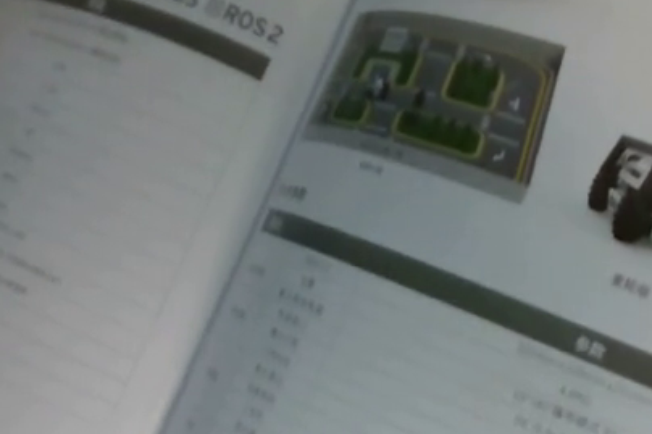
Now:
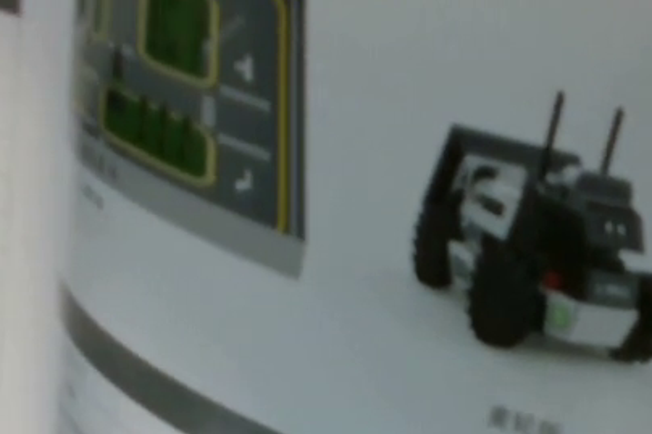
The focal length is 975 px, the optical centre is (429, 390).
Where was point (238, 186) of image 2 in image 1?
[494, 158]
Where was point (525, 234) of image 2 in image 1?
[648, 187]
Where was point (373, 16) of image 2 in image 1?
[588, 78]
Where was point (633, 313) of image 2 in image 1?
out of view
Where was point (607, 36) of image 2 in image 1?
out of view
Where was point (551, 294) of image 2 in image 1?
out of view
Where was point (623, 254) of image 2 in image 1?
out of view
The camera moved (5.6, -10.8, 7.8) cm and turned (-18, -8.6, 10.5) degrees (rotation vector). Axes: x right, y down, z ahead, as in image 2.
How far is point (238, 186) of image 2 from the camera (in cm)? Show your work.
Match in image 1: (494, 158)
Lens distortion: small
Corrected for the turn = (494, 158) rotated by (18, 8.6, -10.5) degrees = (582, -237)
Parallax in y = -237 − 186 = -423 px
Pixels from centre = -237 − 390 = -627 px
Depth = (focal length × move down − pixels from centre × move ahead) ÷ parallax = (975 × (-10.8) − (-627) × 7.8) ÷ (-423) = (-10530 − (-4890.6)) ÷ (-423) = -5639.4 ÷ (-423) = 13.3 cm
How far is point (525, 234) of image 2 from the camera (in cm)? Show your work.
Match in image 1: (648, 187)
Lens distortion: small
Corrected for the turn = (648, 187) rotated by (18, 8.6, -10.5) degrees = (770, -247)
Parallax in y = -247 − 234 = -481 px
Pixels from centre = -247 − 390 = -637 px
Depth = (focal length × move down − pixels from centre × move ahead) ÷ parallax = (975 × (-10.8) − (-637) × 7.8) ÷ (-481) = (-10530 − (-4968.6)) ÷ (-481) = -5561.4 ÷ (-481) = 11.6 cm
